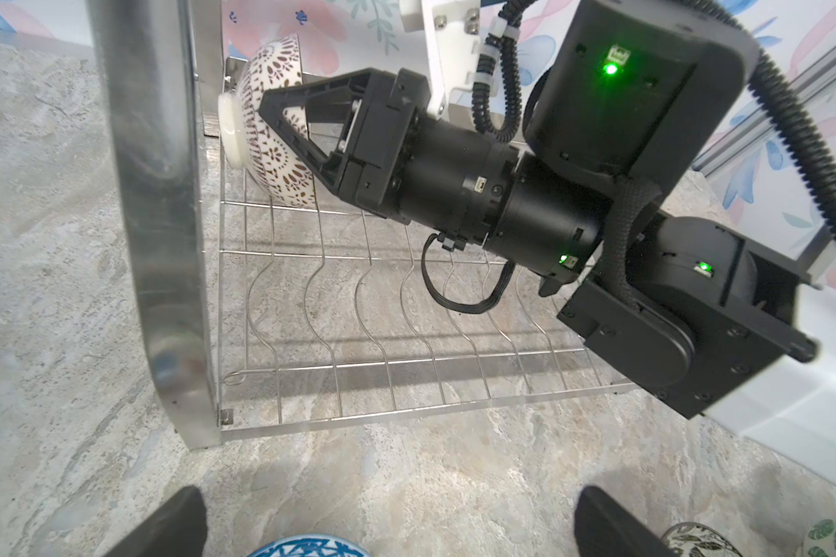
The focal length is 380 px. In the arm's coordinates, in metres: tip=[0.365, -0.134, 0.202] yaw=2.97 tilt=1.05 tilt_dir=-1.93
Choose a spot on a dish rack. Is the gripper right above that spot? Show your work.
Dish rack: pixel (340, 349)
Spot straight below the gripper: (298, 530)
Offset right in the picture ≈ 0.019 m
Offset up in the picture ≈ 0.118 m
Picture right, in the arm's axes = (cos(yaw), sin(yaw)) = (cos(2.97), sin(2.97)) = (-0.985, 0.171)
Picture up, in the arm's axes = (-sin(yaw), cos(yaw)) = (-0.171, -0.985)
Move = offset right × picture right + offset up × picture up = 0.019 × (-0.985, 0.171) + 0.118 × (-0.171, -0.985) = (-0.039, -0.113) m
Target = tip + move = (0.365, -0.134) + (-0.039, -0.113) = (0.326, -0.247) m
Length of the move = √((-0.039)² + (-0.113)²) = 0.120 m
Lined up (within 0.02 m)? 0.120 ≥ 0.02, so no
